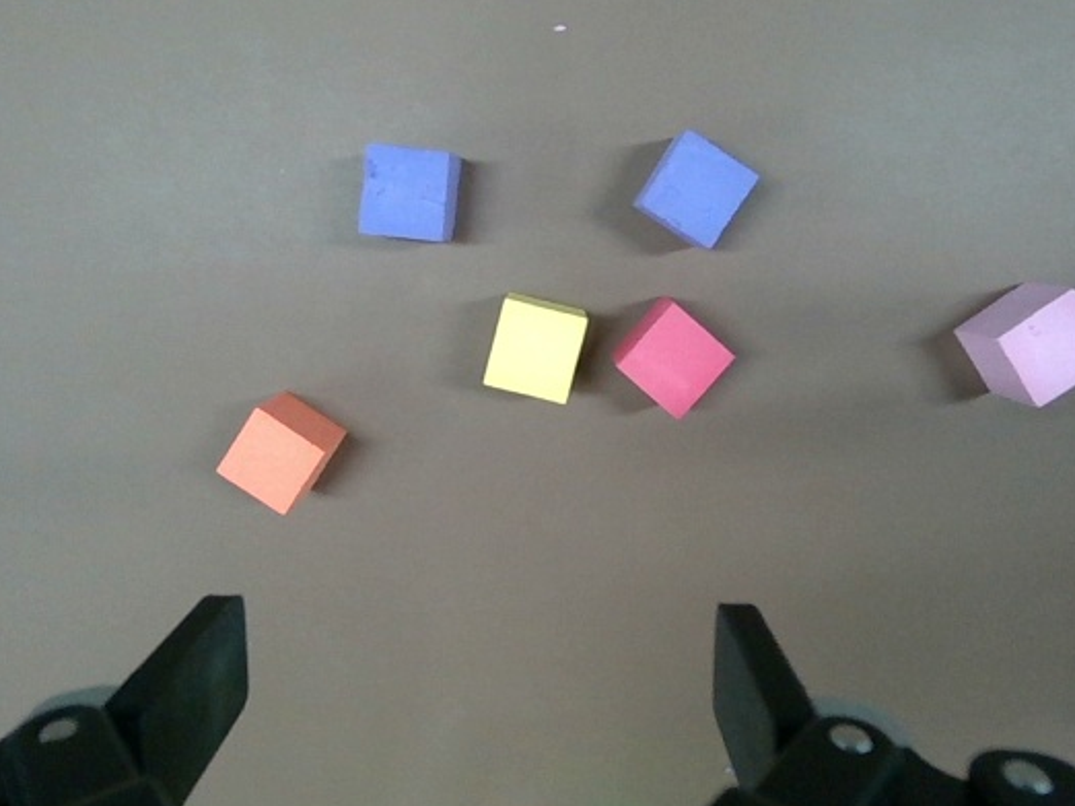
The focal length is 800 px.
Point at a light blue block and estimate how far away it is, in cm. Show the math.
Pixel: (697, 188)
Edges: (670, 228), (721, 150)
Size in the image = sqrt((721 - 670)**2 + (228 - 150)**2) = 93 px
Actual size ~ 6.2 cm
Depth = focal length * actual size / size in the image = 800 * 6.2 / 93 = 53.3 cm
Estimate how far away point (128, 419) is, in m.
0.639
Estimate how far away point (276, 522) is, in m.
0.648
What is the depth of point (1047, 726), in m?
0.654
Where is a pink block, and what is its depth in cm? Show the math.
Pixel: (670, 355)
Edges: (637, 327), (707, 388)
Size in the image = sqrt((707 - 637)**2 + (388 - 327)**2) = 93 px
Actual size ~ 6.5 cm
Depth = focal length * actual size / size in the image = 800 * 6.5 / 93 = 55.9 cm
